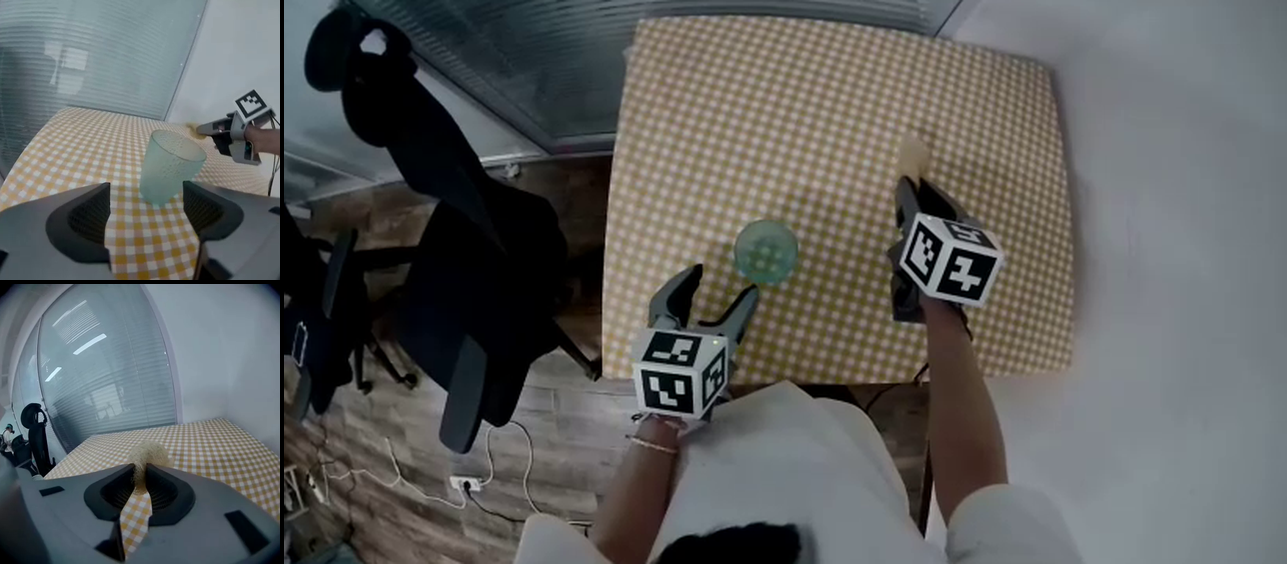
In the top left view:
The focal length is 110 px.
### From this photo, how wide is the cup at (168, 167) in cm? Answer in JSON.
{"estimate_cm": 6.1}

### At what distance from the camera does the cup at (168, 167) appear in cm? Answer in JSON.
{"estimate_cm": 10.6}

